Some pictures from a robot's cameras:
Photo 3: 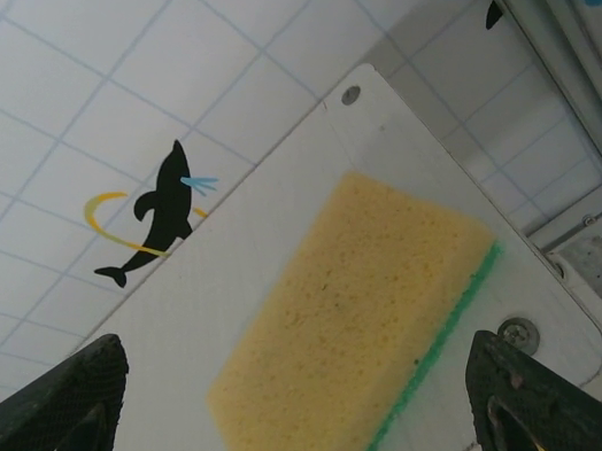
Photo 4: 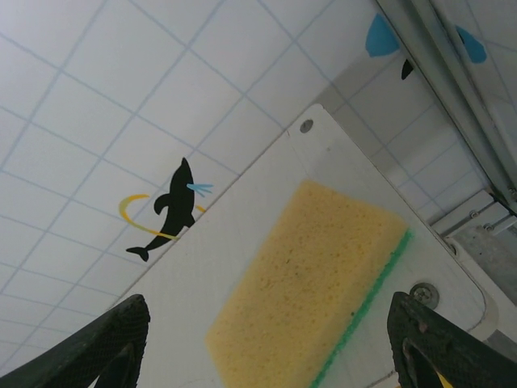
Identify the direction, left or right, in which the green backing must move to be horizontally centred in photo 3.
left
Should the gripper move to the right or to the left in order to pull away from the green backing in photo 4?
left
